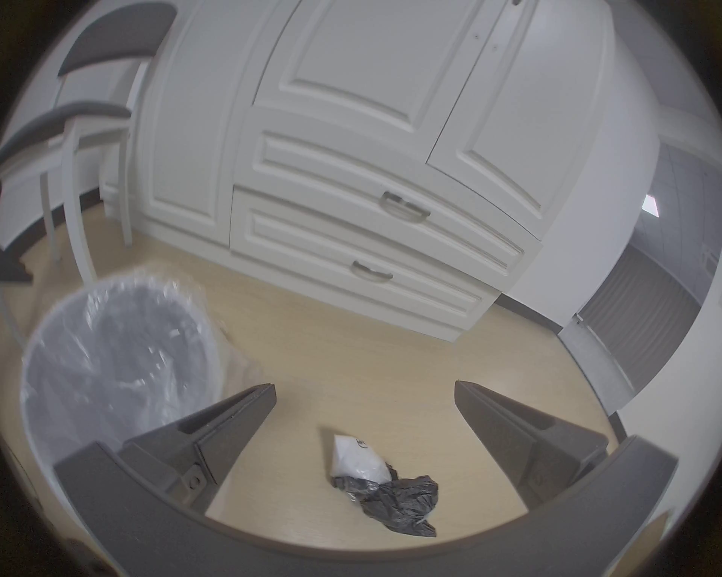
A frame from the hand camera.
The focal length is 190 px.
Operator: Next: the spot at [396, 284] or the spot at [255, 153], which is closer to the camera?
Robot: The spot at [255, 153]
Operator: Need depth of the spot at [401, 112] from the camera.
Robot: 29.8 cm
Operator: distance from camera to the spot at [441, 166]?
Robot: 35.2 cm
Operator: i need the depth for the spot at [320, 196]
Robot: 39.0 cm
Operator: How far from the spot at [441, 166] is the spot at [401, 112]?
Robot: 13.8 cm
